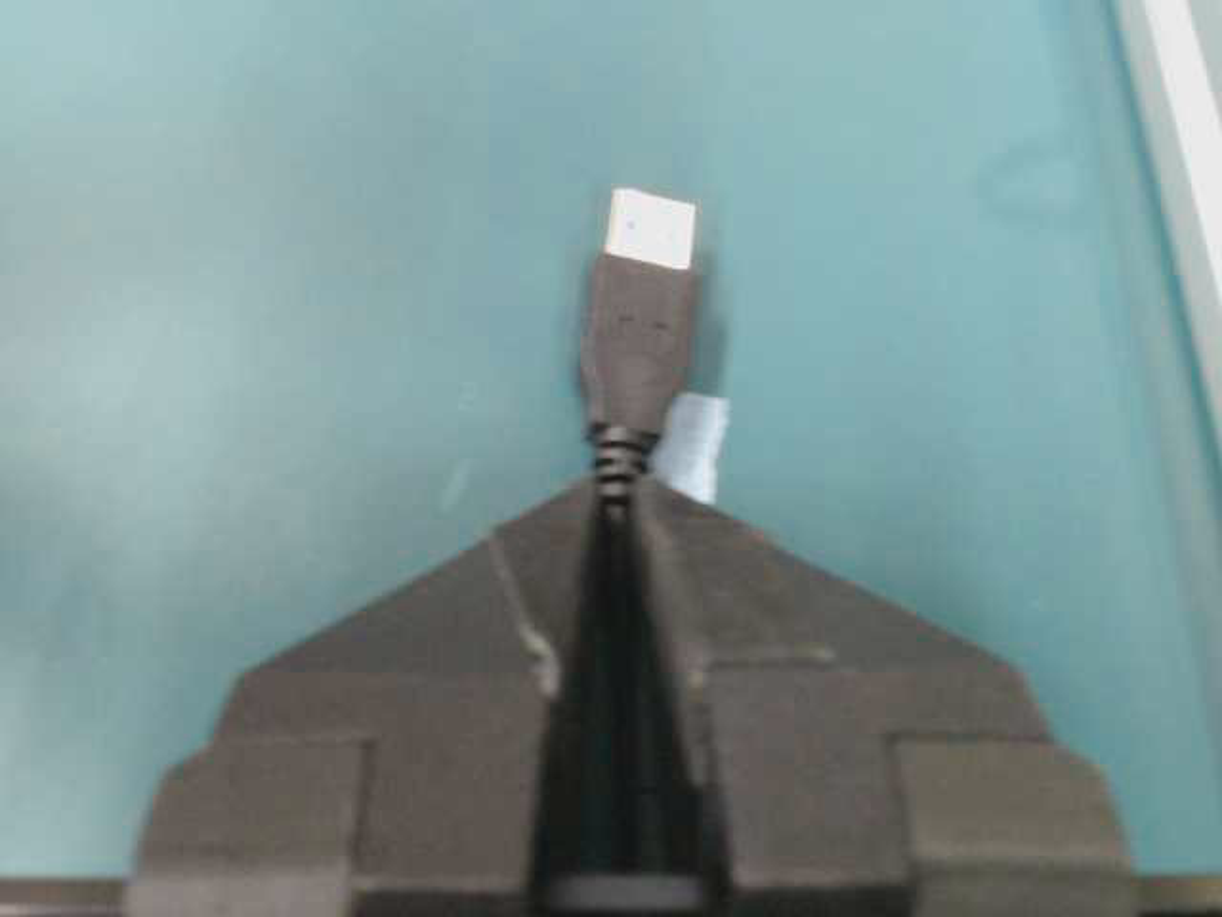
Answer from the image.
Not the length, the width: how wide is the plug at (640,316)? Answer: 1.4 cm.
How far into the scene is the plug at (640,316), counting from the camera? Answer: 16.5 cm.
